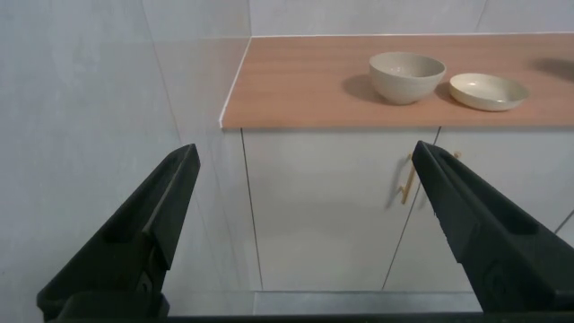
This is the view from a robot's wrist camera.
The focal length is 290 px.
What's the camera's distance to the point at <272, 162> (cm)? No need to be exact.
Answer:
62cm.
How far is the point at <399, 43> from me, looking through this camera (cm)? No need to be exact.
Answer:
92cm.
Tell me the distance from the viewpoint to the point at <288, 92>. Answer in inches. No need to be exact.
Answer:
25in.
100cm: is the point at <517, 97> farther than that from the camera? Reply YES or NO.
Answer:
NO.
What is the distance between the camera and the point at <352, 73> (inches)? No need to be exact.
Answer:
29in.
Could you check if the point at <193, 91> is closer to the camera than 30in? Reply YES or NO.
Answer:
YES.
